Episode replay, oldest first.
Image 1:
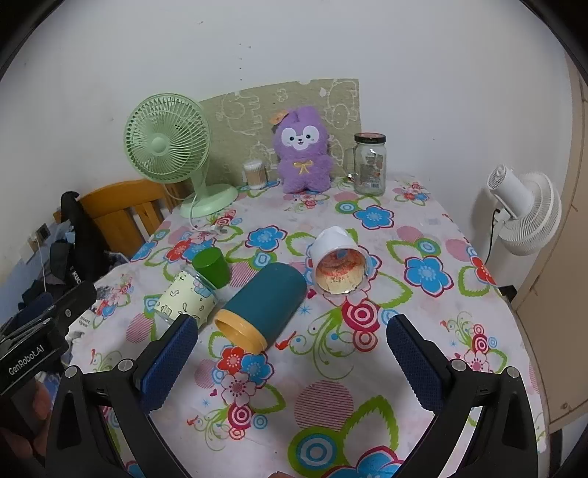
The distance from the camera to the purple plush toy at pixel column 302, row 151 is 49.0 centimeters.
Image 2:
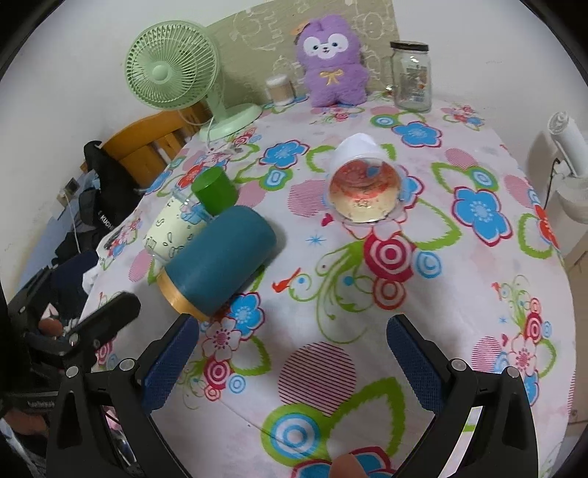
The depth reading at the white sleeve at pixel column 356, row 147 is 18.1 centimeters.
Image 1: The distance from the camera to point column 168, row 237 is 48.4 centimeters.
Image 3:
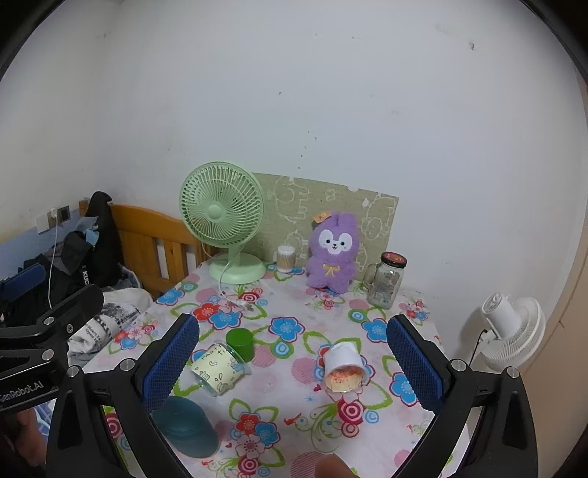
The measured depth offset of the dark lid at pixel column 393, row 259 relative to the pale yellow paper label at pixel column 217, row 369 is 24.2 centimeters.
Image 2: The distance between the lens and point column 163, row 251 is 20.6 centimeters.
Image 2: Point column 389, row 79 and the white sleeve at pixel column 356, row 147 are 40.3 centimeters apart.
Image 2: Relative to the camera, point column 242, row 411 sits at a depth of 14.5 centimeters.
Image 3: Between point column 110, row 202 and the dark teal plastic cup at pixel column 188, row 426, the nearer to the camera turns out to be the dark teal plastic cup at pixel column 188, row 426.
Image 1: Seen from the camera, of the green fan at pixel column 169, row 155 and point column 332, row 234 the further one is the green fan at pixel column 169, row 155.
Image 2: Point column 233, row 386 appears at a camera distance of 15.8 centimeters.
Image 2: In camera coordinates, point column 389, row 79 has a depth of 37.7 centimeters.
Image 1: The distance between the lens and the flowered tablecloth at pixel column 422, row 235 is 36.0 centimeters.
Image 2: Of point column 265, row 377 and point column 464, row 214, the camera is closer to point column 265, row 377.
